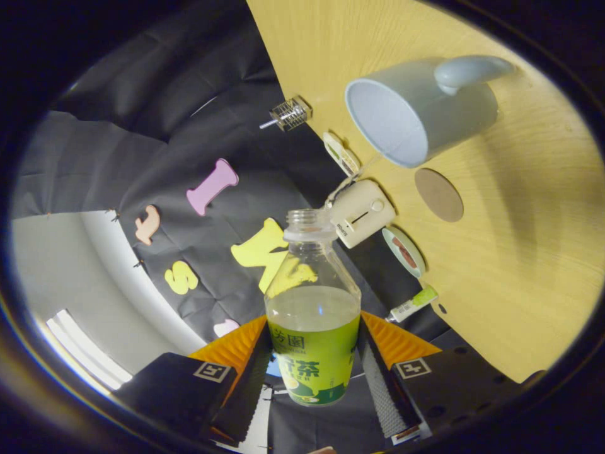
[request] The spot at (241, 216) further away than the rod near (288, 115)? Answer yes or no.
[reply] Yes.
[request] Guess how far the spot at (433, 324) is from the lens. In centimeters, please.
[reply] Roughly 76.2 cm.
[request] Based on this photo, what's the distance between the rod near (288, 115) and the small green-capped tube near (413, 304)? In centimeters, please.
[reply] Roughly 76.7 cm.
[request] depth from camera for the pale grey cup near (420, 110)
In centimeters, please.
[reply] Roughly 6.3 cm.
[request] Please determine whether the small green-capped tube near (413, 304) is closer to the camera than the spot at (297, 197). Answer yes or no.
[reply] Yes.
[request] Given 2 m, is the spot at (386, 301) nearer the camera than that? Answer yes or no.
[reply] Yes.
